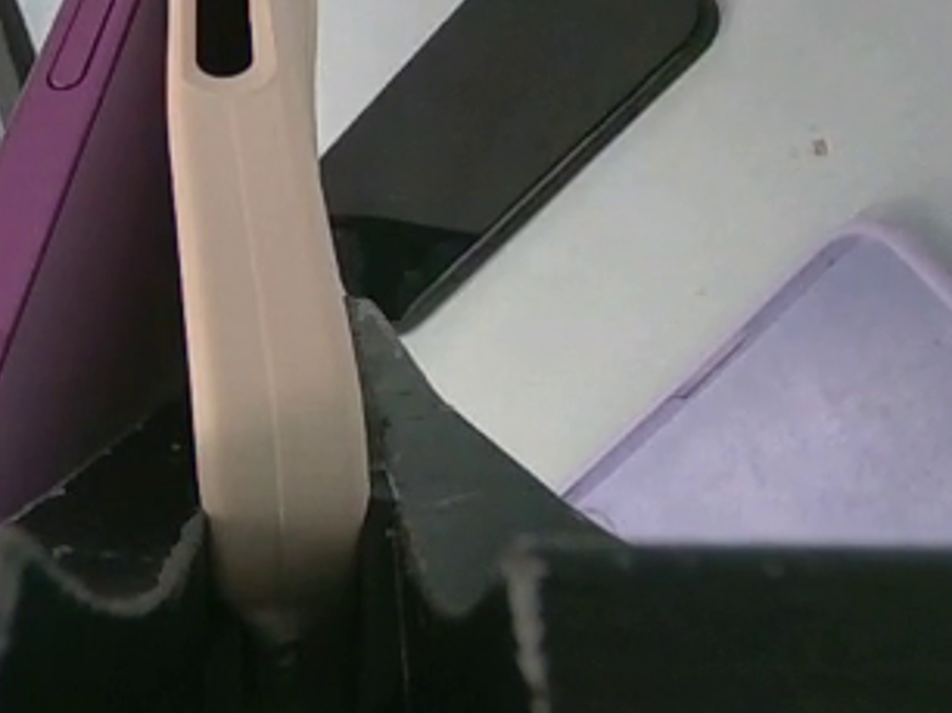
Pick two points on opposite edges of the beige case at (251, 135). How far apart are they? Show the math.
Real size: about 1.2 cm
Endpoints: (173, 142), (316, 131)
Size in pixels = sqrt((316 - 173)^2 + (142 - 131)^2) = 143 px
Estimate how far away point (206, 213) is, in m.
0.09
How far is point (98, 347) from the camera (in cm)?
10.9
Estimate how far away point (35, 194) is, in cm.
10.8
